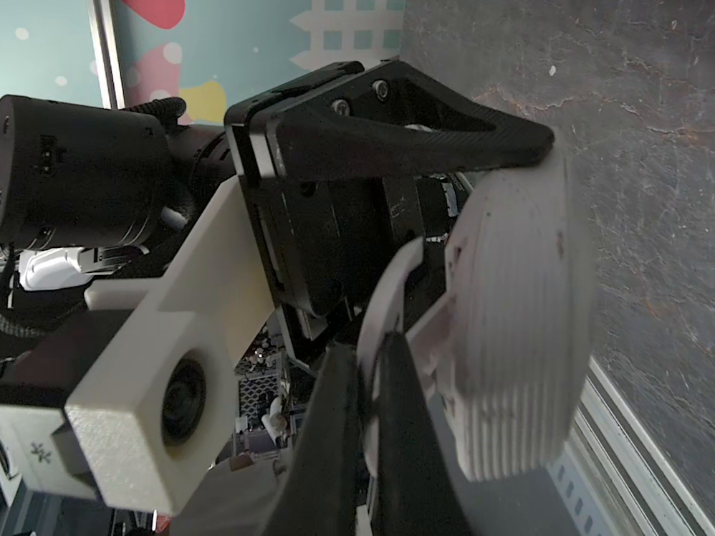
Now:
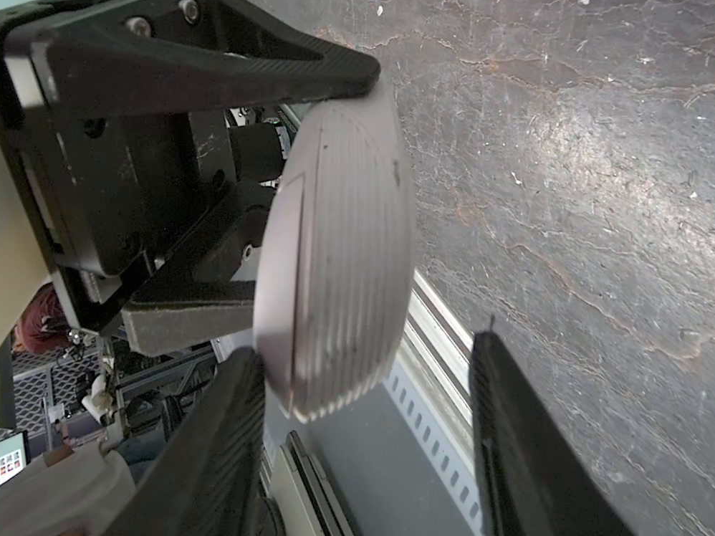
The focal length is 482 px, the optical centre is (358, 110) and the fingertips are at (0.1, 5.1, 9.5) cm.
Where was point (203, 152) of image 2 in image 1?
[395, 213]
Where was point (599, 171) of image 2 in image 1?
out of view
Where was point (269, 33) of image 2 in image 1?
[448, 106]
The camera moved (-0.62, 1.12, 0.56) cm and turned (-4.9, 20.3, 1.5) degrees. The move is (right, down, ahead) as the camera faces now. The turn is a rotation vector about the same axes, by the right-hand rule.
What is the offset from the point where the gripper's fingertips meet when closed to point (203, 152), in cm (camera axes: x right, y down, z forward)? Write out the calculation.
Match in image 1: (395, 213)
Lens distortion: small, but non-square pixels can throw off triangulation
Depth ~ 17.9 cm
Right of the camera = (x - centre x) * depth / focal length = (203 - 358) * 17.9 / 482 = -5.8 cm
Down from the camera = (y - centre y) * depth / focal length = (152 - 110) * 17.9 / 482 = 1.6 cm
From the fingertips = (right, down, depth) - fingertips = (-5.8, 1.6, 17.9) - (0.1, 5.1, 9.5) = (-5.9, -3.5, 8.4) cm
Would the fingertips close on that exact spot? no
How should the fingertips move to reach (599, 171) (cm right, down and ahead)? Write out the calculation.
Match in image 1: out of view, so can't triangulate
Depth ~ 24.8 cm
Right of the camera ~ 12.4 cm
Down from the camera ~ 2.9 cm
From the fingertips = (right, down, depth) - fingertips = (12.4, 2.9, 24.8) - (0.1, 5.1, 9.5) = (12.3, -2.2, 15.3) cm
Would the fingertips close on that exact spot? no
